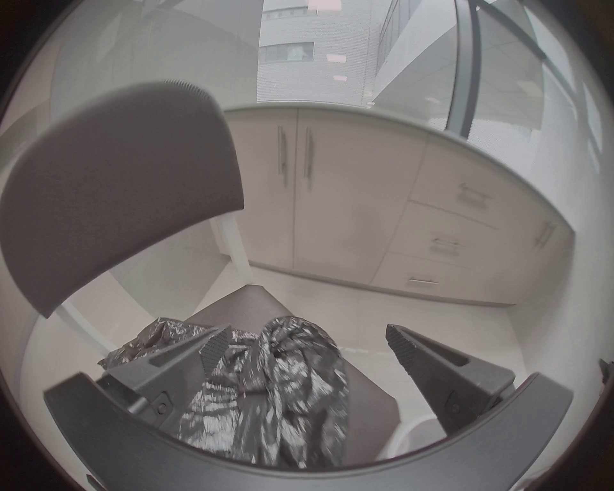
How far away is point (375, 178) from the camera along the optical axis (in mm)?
463

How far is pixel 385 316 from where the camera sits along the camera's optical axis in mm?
747

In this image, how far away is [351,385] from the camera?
0.623 feet

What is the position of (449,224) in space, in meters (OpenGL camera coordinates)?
(0.514, 0.078, -0.479)

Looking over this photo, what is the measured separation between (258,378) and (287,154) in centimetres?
54.4

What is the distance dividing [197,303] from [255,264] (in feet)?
1.254

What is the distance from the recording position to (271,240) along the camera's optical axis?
0.708 metres

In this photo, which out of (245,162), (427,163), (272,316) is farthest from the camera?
(245,162)

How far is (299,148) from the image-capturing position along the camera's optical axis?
45.3 centimetres

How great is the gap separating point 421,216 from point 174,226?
65.2cm

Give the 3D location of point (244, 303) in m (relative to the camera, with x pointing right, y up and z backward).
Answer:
(-0.122, -0.113, -0.303)

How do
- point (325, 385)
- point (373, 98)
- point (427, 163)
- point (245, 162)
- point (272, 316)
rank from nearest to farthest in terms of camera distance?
1. point (325, 385)
2. point (272, 316)
3. point (427, 163)
4. point (245, 162)
5. point (373, 98)

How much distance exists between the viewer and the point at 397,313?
2.490 feet

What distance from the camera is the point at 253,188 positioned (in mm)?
565

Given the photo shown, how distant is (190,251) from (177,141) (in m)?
0.619

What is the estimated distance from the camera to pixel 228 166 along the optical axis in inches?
7.85

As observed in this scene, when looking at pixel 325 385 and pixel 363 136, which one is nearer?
pixel 325 385

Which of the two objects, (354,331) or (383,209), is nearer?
(383,209)

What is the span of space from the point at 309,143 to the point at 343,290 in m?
0.718

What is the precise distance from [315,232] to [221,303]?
16.85 inches

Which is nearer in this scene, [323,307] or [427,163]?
[427,163]

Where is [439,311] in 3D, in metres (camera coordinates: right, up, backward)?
(0.766, -0.378, -0.761)

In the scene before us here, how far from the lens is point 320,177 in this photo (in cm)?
50.0
